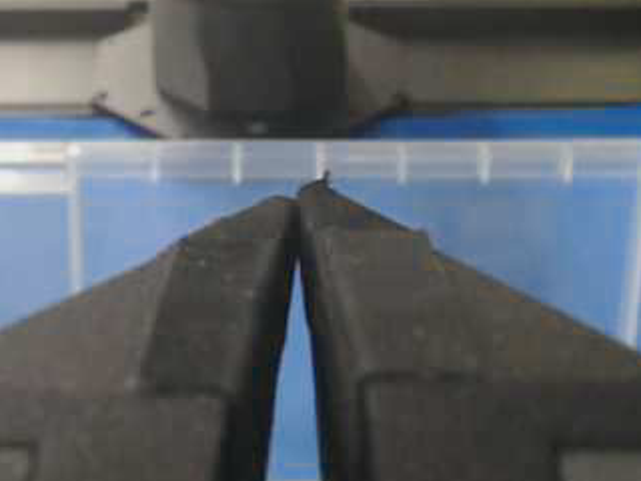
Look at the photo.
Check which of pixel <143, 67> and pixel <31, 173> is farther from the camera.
pixel <143, 67>
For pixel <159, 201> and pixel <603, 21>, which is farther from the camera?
pixel <603, 21>
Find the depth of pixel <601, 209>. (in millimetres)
488
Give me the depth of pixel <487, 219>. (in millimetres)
488
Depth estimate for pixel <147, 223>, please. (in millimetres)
478
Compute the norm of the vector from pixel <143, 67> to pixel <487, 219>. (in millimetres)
381
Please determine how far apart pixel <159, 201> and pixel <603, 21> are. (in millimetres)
553
